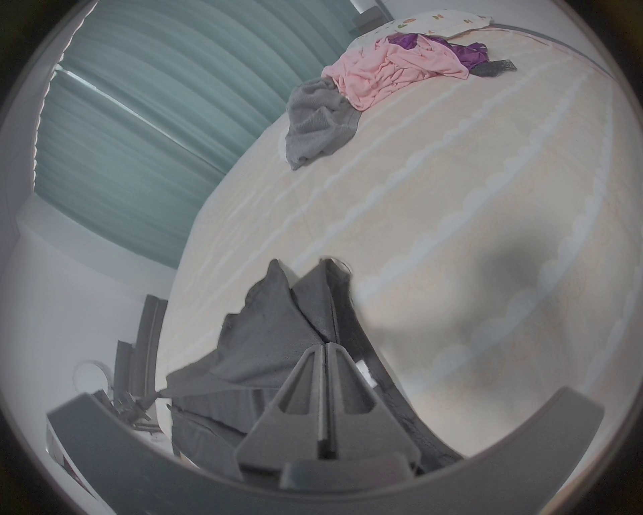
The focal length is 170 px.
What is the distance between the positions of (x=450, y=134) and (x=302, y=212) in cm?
20.7

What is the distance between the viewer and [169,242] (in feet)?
5.611

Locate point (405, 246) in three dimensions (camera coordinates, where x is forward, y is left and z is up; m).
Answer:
(0.132, -0.068, 0.009)

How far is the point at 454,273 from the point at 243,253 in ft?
1.015

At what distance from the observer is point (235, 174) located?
75.2cm

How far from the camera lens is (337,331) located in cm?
12.2

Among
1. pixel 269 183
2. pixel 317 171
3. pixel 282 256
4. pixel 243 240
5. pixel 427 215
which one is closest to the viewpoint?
pixel 427 215

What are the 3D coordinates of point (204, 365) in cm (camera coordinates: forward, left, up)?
(23.7, 20.5, -18.8)

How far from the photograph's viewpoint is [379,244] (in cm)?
14.7

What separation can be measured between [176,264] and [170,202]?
1.080 m

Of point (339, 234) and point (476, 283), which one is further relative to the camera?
point (339, 234)

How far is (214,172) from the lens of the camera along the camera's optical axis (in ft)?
4.159

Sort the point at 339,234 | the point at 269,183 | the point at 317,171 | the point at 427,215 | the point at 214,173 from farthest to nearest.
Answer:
the point at 214,173 → the point at 269,183 → the point at 317,171 → the point at 339,234 → the point at 427,215

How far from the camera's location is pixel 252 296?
0.216m

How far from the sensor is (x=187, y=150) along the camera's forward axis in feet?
3.449

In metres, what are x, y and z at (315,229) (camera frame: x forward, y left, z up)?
(0.205, 0.007, 0.033)

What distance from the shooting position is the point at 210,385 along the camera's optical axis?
207 millimetres

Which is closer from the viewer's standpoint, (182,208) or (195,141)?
(195,141)

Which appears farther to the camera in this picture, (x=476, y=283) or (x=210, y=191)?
(x=210, y=191)

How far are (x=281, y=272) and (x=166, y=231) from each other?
2.248 meters

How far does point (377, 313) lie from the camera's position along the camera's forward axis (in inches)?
4.92

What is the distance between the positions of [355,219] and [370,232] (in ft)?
0.083

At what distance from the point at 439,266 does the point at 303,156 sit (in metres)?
0.264
